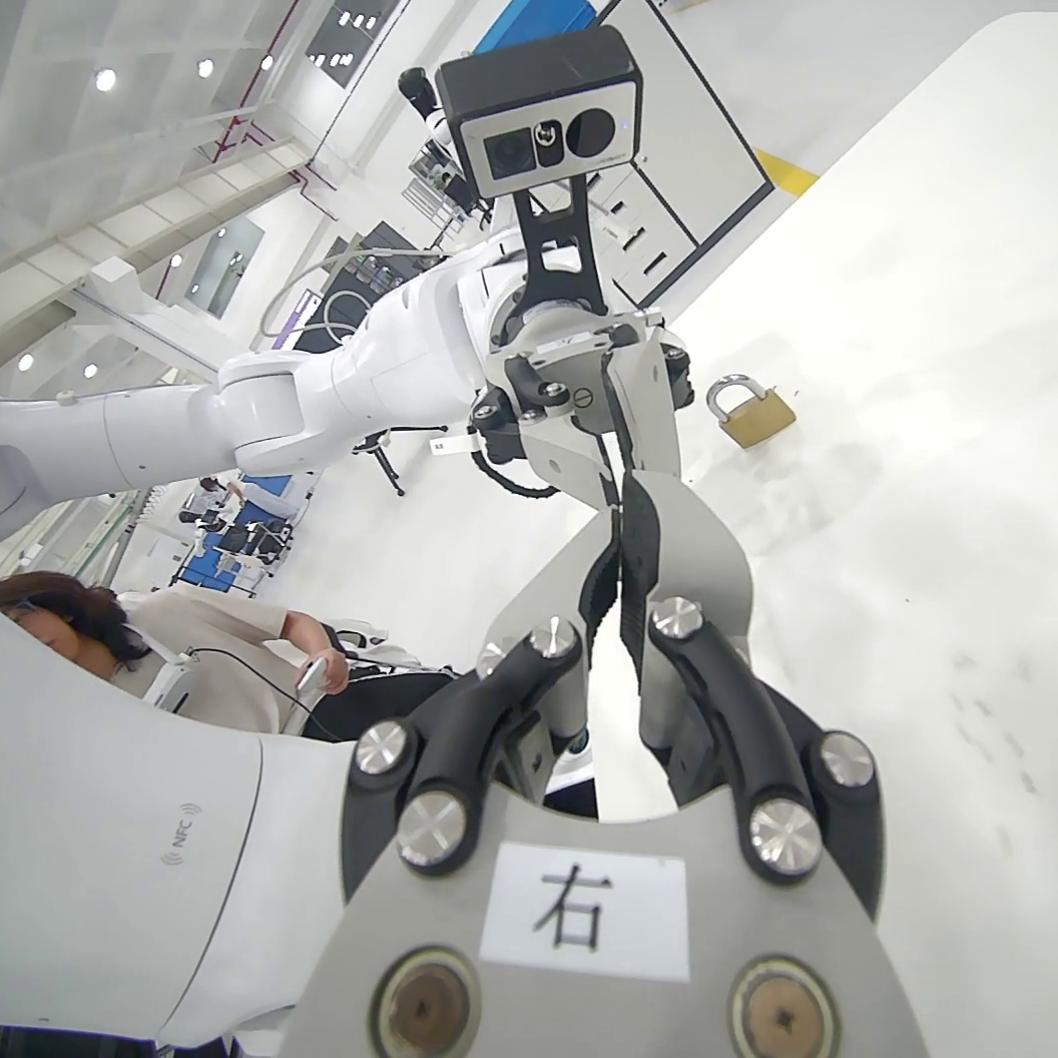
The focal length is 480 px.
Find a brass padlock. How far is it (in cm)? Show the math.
Position in the image: (763, 413)
Edge pixels: (720, 424), (774, 389)
Span in pixels = √((774 - 720)² + (424 - 389)²) = 64 px
Real span ≈ 4.4 cm
Depth = focal length · real span / span in pixels = 480 · 4.4 / 64 = 33.0 cm
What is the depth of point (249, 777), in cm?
34.3
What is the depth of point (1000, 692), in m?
0.19
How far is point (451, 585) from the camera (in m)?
2.61
